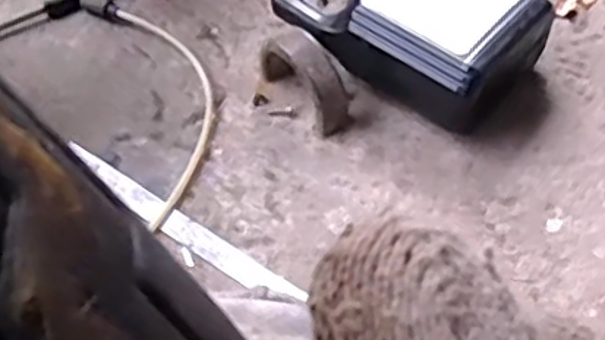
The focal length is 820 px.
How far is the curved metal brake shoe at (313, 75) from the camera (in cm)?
96.1
